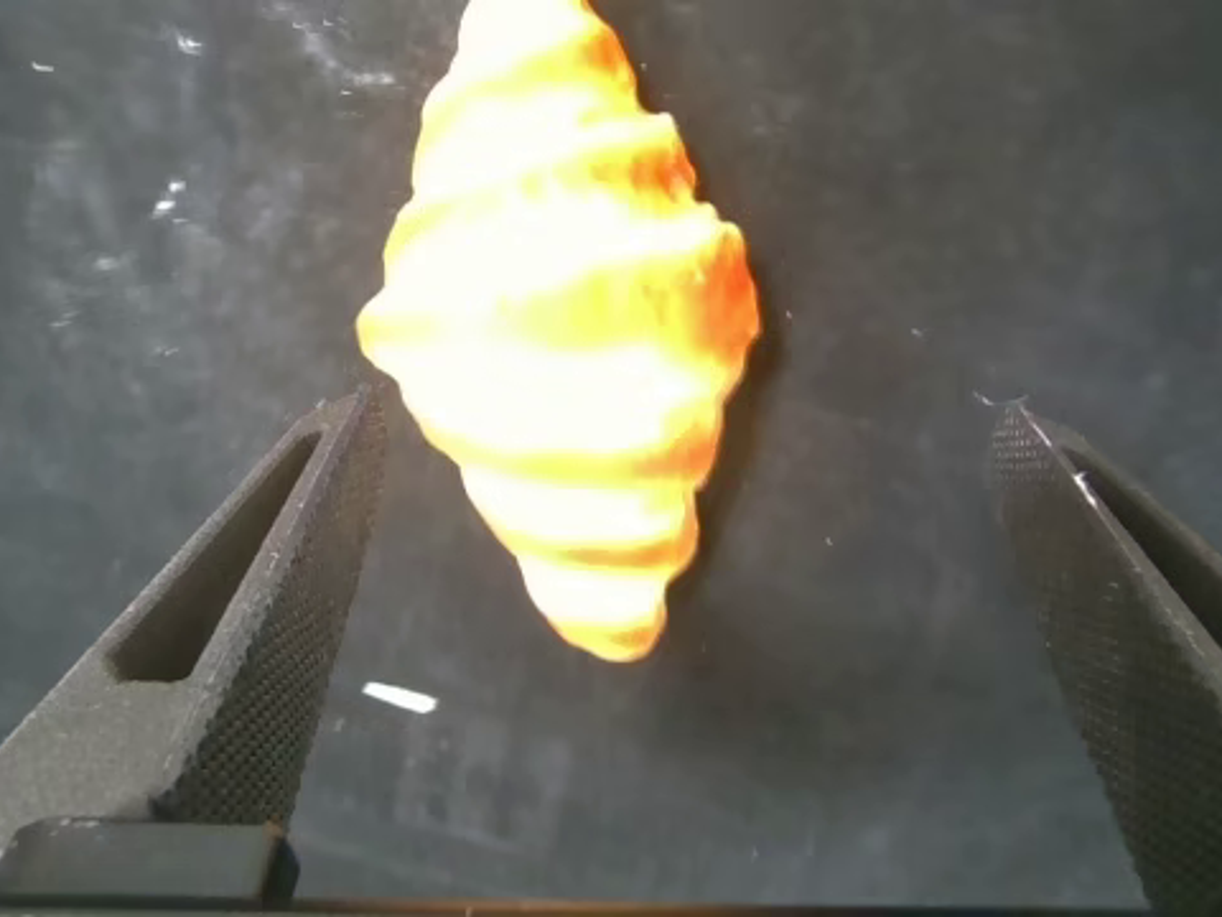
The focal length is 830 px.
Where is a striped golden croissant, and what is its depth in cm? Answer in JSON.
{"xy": [558, 327], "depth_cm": 15.5}
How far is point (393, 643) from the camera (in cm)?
23.9
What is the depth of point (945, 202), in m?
0.18
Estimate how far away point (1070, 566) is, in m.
0.10
